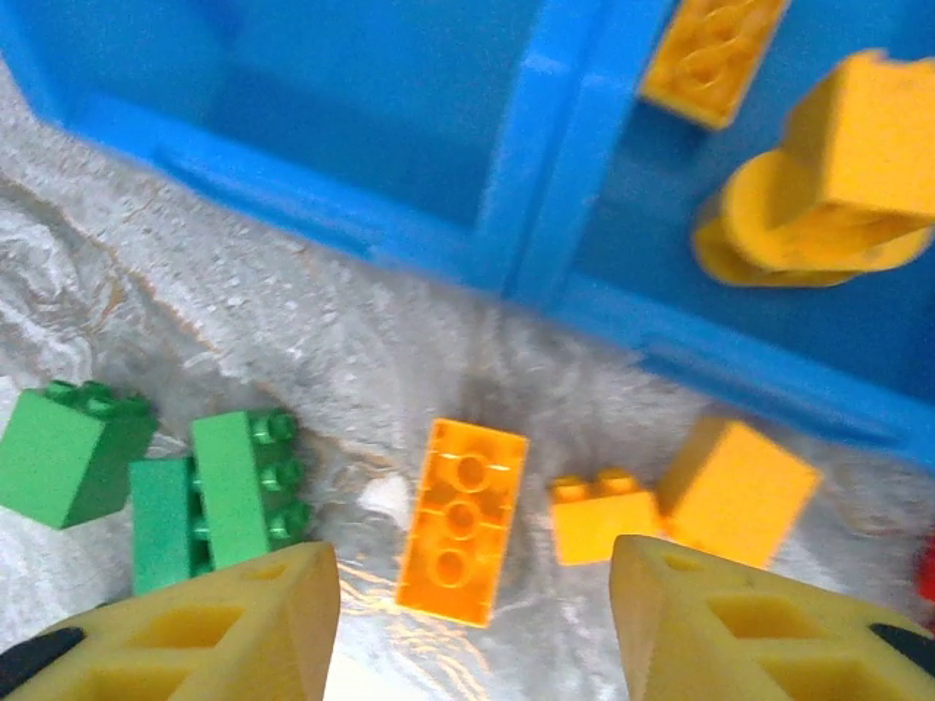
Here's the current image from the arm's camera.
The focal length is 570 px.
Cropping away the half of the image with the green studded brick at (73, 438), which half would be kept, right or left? right
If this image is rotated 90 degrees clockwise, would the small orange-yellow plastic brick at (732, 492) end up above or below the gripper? below
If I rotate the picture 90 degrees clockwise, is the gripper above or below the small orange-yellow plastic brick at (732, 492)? above
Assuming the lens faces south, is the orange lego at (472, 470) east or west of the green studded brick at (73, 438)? west
